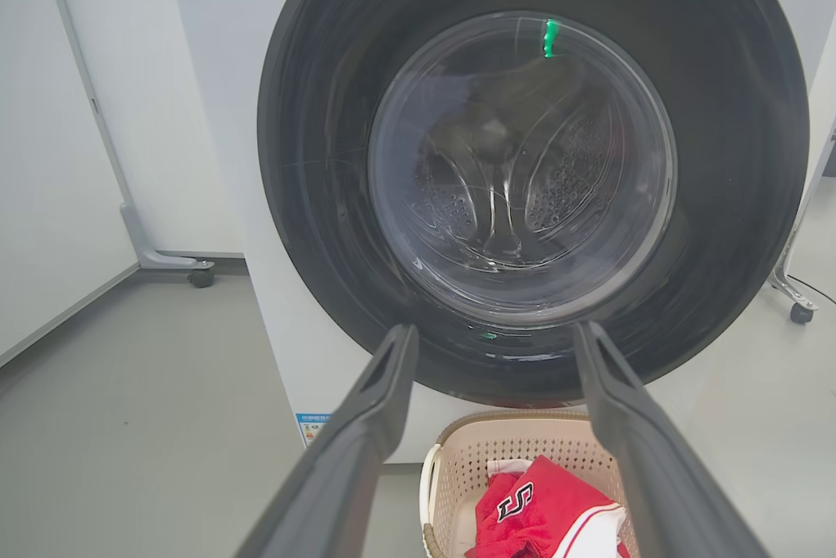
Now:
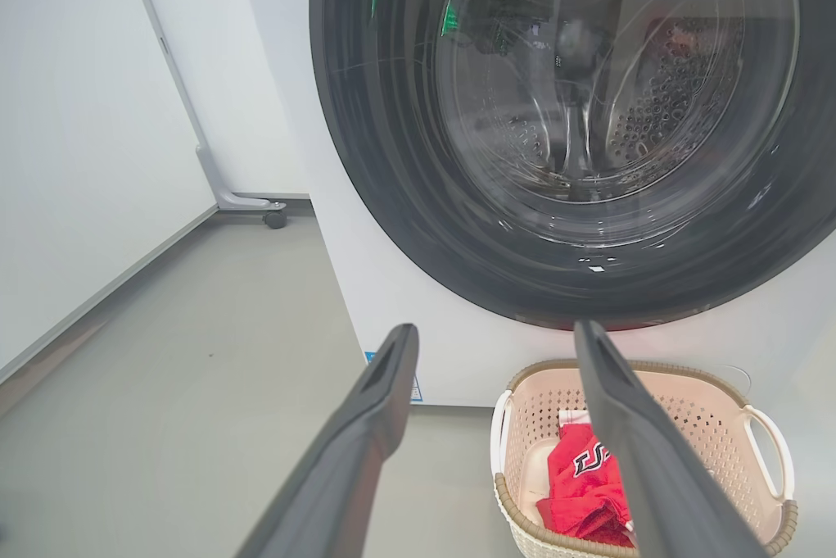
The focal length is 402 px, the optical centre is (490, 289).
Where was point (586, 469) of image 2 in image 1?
[509, 514]
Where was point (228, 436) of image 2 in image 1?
[145, 508]
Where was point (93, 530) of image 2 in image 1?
out of view
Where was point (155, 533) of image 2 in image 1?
out of view
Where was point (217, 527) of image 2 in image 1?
out of view
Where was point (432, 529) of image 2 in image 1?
out of view
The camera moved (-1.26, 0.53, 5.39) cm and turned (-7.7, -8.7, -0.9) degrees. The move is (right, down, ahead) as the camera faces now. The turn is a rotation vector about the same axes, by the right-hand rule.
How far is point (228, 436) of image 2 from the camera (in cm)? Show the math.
Match in image 1: (145, 508)
Lens distortion: too large to triangulate
Depth ≈ 50.3 cm
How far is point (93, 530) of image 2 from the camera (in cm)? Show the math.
Match in image 1: out of view, so can't triangulate
Depth ≈ 39.8 cm
